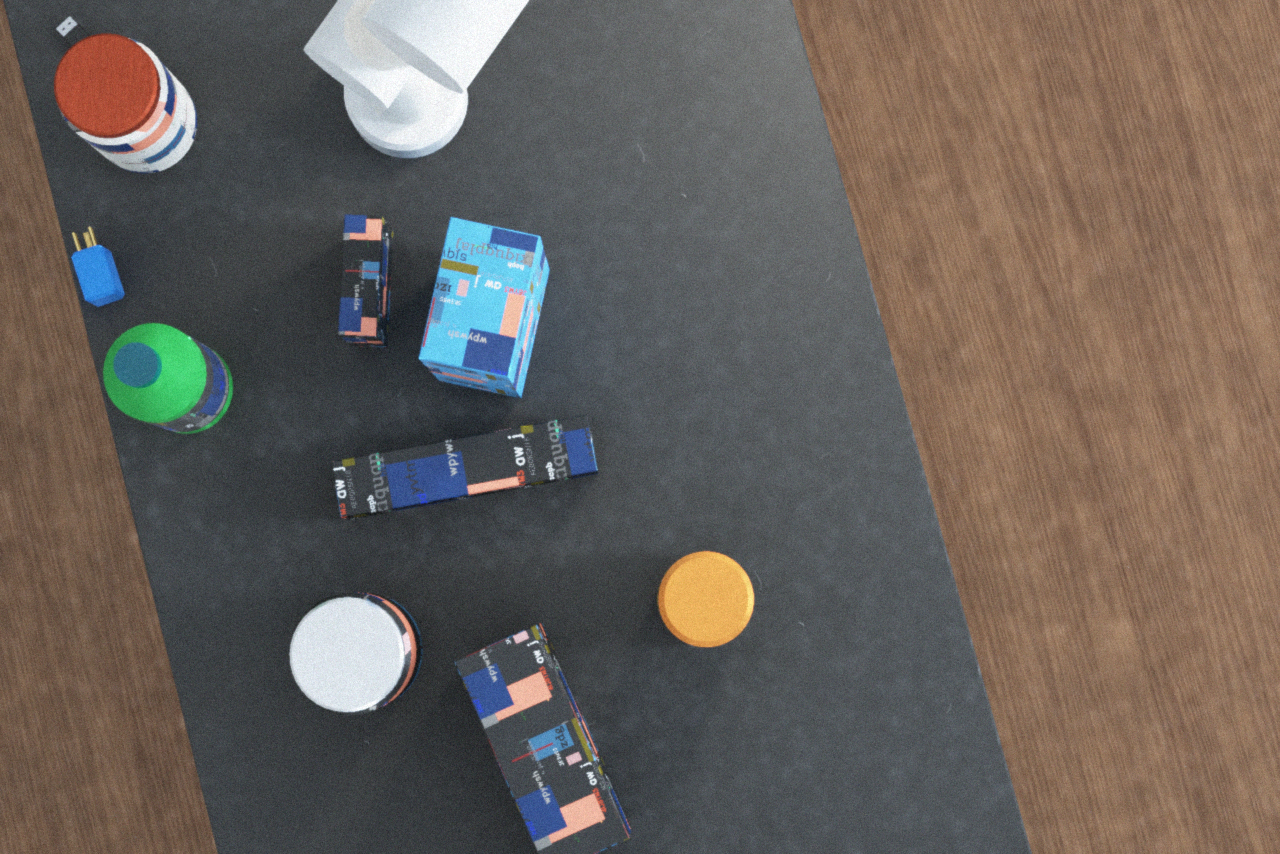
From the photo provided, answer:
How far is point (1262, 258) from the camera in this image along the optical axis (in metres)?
2.24

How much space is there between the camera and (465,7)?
45.00 inches

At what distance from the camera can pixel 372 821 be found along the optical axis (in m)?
1.58

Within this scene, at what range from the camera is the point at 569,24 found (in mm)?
1629

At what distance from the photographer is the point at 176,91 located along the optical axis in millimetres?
1547

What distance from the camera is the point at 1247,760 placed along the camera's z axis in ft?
7.21

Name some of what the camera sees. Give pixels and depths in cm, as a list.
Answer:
- jar [355, 652]: 148.6 cm
- box [544, 745]: 149.3 cm

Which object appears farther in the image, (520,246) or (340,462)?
(340,462)

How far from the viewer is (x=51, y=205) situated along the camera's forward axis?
2.24m

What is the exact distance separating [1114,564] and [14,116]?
1244 mm

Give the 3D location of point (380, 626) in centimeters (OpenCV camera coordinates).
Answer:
(-18.1, 13.9, 148.7)

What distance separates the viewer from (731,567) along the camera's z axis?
1.47 m

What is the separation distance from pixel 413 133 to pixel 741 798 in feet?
1.81

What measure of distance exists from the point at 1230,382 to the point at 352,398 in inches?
40.90

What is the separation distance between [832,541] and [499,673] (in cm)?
27.7

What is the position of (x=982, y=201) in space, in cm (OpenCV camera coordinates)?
(36.0, -23.7, 224.2)

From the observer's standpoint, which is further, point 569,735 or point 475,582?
point 475,582

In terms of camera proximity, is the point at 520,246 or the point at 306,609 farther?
the point at 306,609
